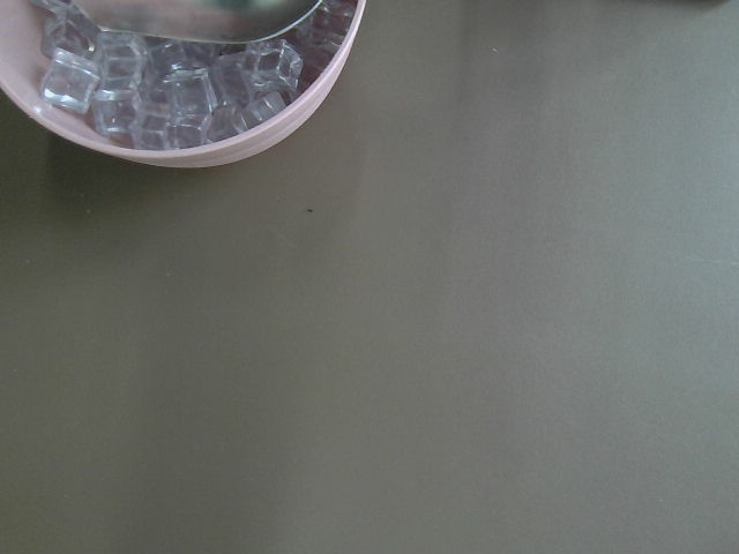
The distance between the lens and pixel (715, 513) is 12.7 in.
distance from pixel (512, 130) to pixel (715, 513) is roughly 10.6 in
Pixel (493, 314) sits 13.3 in from the camera.
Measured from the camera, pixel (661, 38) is 14.2 in away.
